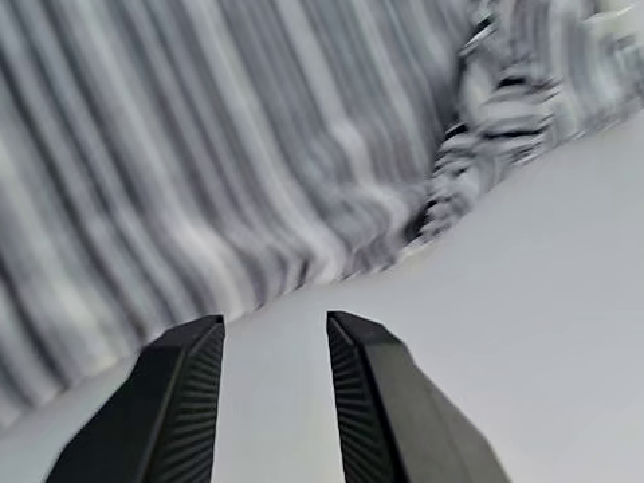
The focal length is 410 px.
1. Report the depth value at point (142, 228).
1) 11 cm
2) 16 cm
1)
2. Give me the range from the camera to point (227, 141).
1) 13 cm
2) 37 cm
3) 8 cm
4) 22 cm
1)
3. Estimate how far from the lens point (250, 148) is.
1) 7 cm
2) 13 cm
2)
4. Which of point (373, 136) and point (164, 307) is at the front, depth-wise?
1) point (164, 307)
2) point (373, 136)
1)
